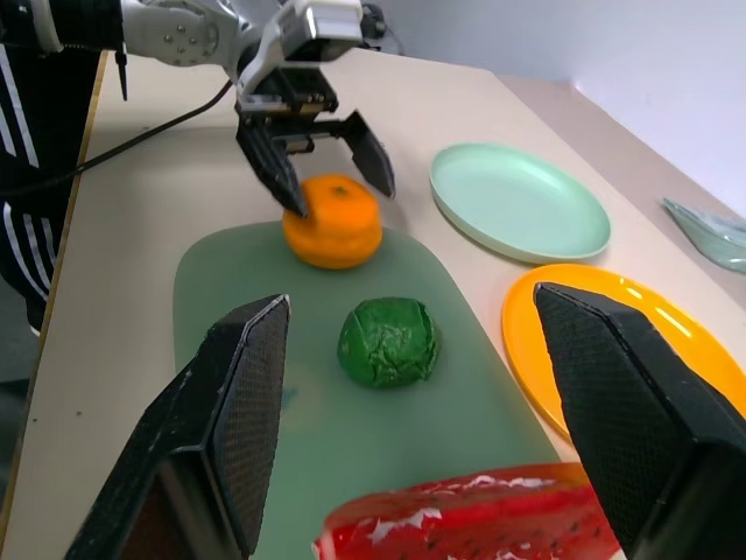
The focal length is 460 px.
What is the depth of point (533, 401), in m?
0.311
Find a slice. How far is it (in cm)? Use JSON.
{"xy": [466, 518], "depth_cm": 17.3}
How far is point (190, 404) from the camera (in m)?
0.064
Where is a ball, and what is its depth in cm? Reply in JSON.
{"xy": [389, 341], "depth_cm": 26.6}
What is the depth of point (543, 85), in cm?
82.5
